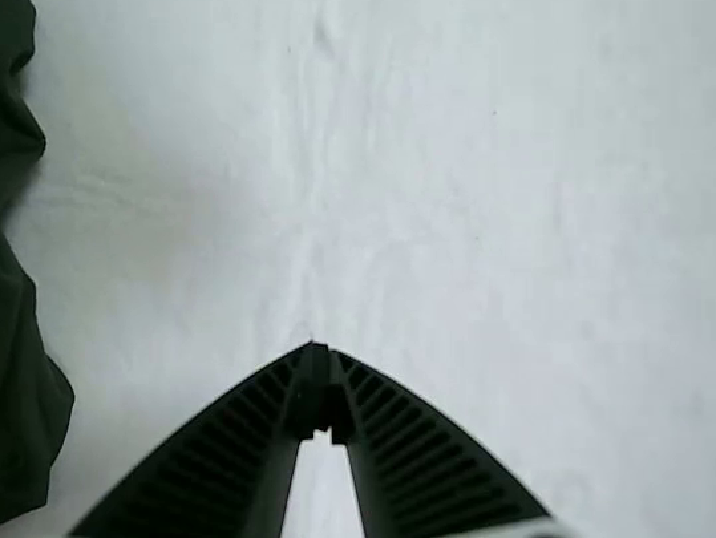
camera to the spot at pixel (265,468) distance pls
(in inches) 3.7
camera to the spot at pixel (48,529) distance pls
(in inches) 8.0
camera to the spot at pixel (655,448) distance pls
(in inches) 7.2
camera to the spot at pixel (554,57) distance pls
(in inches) 7.1
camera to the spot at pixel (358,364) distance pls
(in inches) 5.0
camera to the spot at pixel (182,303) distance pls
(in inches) 7.7
